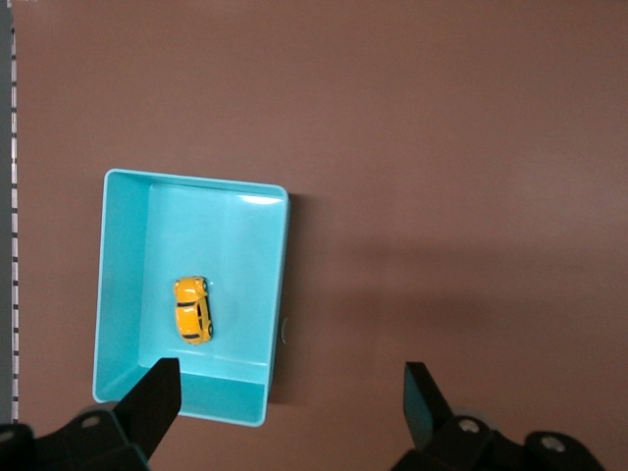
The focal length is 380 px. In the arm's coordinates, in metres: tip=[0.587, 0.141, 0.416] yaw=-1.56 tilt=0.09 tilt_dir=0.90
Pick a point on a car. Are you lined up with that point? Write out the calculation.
Car: at (191, 309)
Going straight down, the gripper lands at: (330, 271)
Offset right in the image ≈ -0.208 m
Offset up in the image ≈ -0.052 m
Image right, in the arm's axes = (cos(yaw), sin(yaw)) = (cos(-1.56), sin(-1.56)) = (0.011, -1.000)
Image up, in the arm's axes = (-sin(yaw), cos(yaw)) = (1.000, 0.011)
Move = offset right × image right + offset up × image up = -0.208 × (0.011, -1.000) + (-0.052) × (1.000, 0.011) = (-0.054, 0.207) m
New position = tip + move = (0.587, 0.141) + (-0.054, 0.207) = (0.533, 0.348) m
Distance to move = √((-0.054)² + 0.207²) = 0.214 m
Lined up (within 0.02 m)? 0.214 ≥ 0.02, so no
